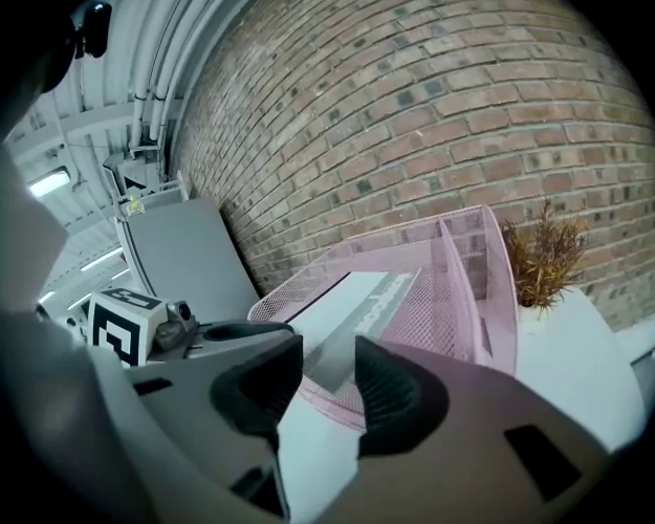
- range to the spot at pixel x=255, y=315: 19.0 centimetres
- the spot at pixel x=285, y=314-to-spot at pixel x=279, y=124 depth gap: 22.5 centimetres
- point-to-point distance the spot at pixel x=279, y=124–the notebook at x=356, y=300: 63.2 centimetres
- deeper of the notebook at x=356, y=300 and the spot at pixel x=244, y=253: the spot at pixel x=244, y=253
